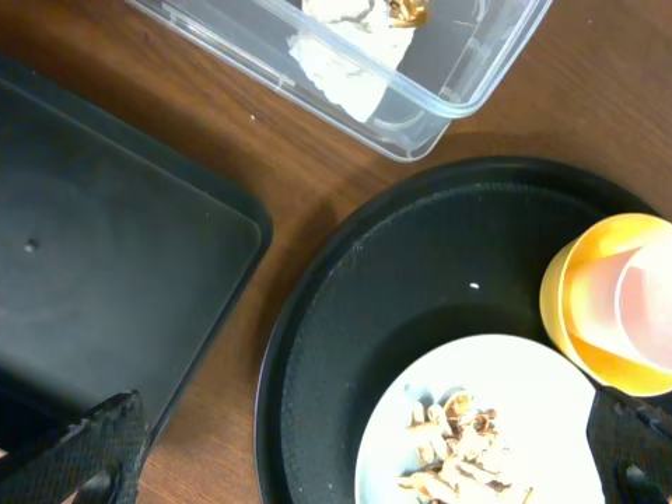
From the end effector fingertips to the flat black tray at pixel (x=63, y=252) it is 279 mm.
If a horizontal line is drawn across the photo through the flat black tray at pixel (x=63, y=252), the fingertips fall below it.
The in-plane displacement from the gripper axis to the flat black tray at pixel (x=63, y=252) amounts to 198 mm left and 55 mm down.
